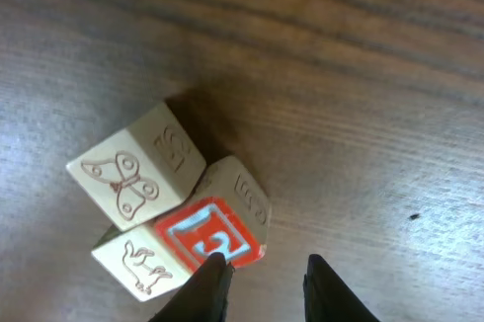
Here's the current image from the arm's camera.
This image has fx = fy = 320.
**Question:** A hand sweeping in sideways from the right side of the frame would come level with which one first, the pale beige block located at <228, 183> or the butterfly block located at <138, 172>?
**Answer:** The pale beige block.

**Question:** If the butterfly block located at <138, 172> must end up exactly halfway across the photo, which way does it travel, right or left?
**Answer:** Right.

